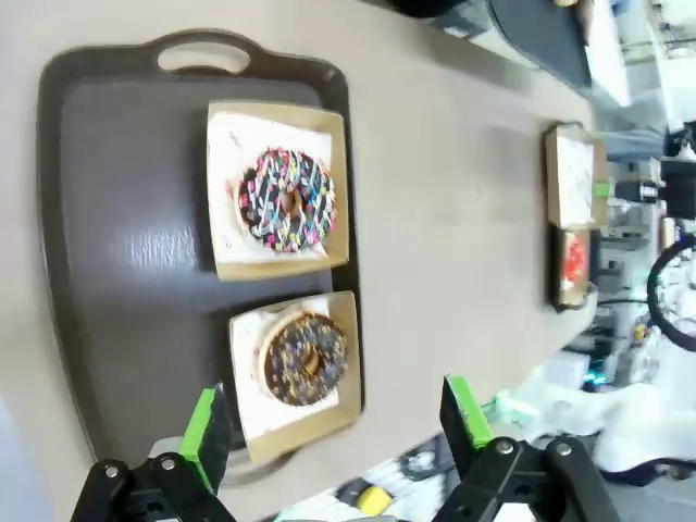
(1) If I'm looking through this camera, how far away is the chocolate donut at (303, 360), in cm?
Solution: It's about 35.7 centimetres away.
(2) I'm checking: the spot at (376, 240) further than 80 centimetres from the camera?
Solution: No.
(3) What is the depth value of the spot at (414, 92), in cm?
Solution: Close to 45.9 centimetres.
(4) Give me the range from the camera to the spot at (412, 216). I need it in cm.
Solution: Maybe 47.3 centimetres.
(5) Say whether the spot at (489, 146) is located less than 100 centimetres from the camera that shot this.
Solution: Yes.
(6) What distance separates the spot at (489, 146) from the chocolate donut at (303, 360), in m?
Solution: 0.427 metres
